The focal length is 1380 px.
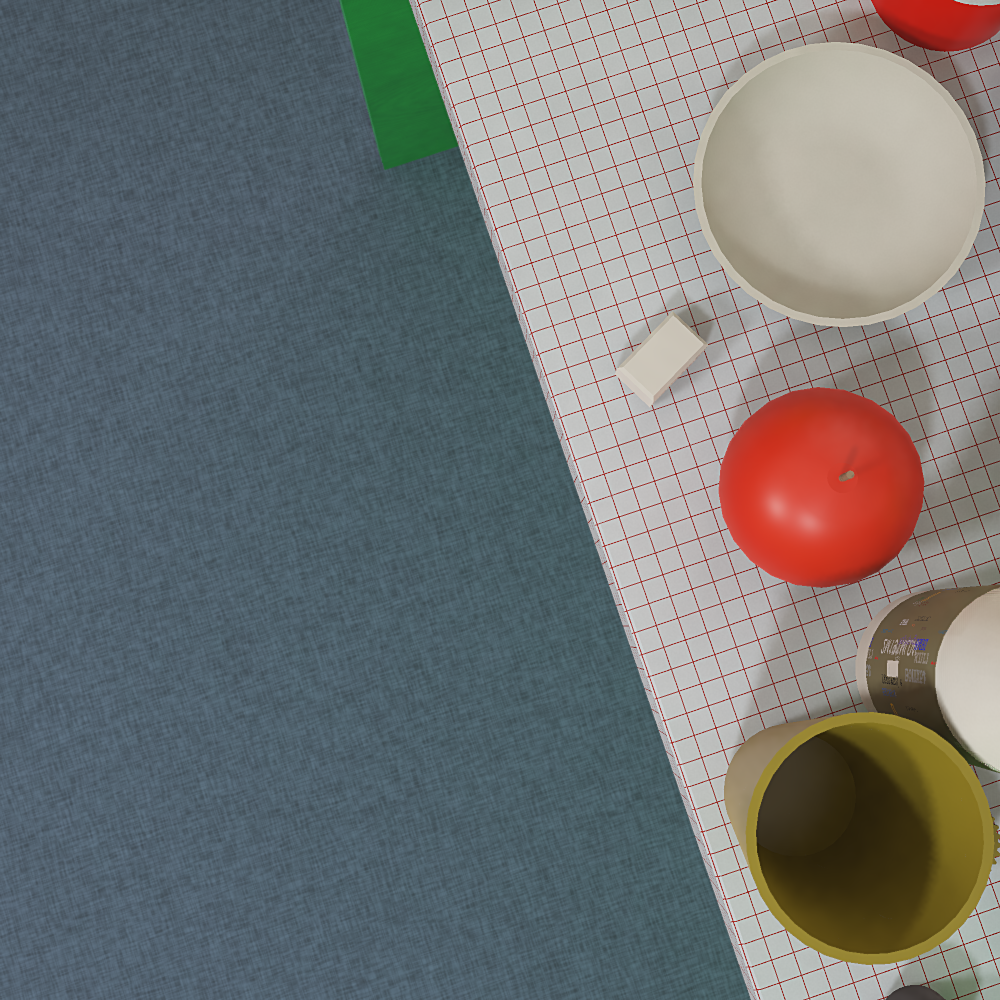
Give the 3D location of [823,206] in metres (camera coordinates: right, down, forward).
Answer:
(0.122, -0.111, 0.520)

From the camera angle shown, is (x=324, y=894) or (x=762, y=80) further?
(x=324, y=894)

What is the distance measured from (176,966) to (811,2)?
3.725ft

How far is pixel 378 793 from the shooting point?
1.369 metres

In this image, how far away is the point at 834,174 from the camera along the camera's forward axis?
52.1cm

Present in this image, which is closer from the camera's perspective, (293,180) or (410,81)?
(410,81)

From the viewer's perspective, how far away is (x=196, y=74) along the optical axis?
1.436m

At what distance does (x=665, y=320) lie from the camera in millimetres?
506

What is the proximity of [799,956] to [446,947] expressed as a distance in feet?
2.997

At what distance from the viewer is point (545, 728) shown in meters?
1.375

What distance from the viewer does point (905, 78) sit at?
1.664 feet

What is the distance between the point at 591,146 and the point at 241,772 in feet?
3.219

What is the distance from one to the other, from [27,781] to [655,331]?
1.069 m

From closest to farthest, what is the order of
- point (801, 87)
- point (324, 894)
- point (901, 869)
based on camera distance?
point (901, 869) < point (801, 87) < point (324, 894)

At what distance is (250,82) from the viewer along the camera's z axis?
56.49 inches

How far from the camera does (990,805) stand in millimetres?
504

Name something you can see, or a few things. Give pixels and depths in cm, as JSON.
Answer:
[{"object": "block", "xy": [661, 359], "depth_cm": 50.3}, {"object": "bowl", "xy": [839, 184], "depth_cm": 52.1}]

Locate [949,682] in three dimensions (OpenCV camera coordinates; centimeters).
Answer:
(13.1, 5.3, 40.2)
